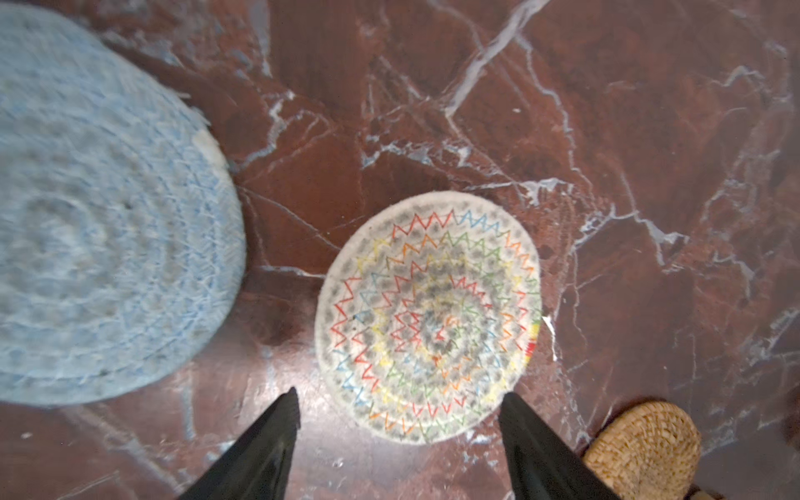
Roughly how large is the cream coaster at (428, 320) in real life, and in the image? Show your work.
Physical size ≈ 10.6 cm
Edges: (410, 443), (446, 191)
Size in pixels = √((446 − 410)² + (443 − 191)²) = 255 px
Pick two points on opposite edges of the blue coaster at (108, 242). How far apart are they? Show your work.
Physical size ≈ 9.9 cm
Edges: (123, 58), (123, 393)
Size in pixels = 393 − 58 = 335 px
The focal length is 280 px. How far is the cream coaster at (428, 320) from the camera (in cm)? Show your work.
Distance from the camera = focal length × physical size ÷ size in pixels = 280 × 10.6 ÷ 255 = 11.6 cm
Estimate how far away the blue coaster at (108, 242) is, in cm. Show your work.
Distance from the camera = focal length × physical size ÷ size in pixels = 280 × 9.9 ÷ 335 = 8.3 cm
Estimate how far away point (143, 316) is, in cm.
9.3
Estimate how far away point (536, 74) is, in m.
0.120
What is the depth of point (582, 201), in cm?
13.7
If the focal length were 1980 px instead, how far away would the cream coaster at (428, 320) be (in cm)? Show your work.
Distance from the camera = focal length × physical size ÷ size in pixels = 1980 × 10.6 ÷ 255 = 82.3 cm
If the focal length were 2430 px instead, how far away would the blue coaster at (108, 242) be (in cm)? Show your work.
Distance from the camera = focal length × physical size ÷ size in pixels = 2430 × 9.9 ÷ 335 = 71.8 cm
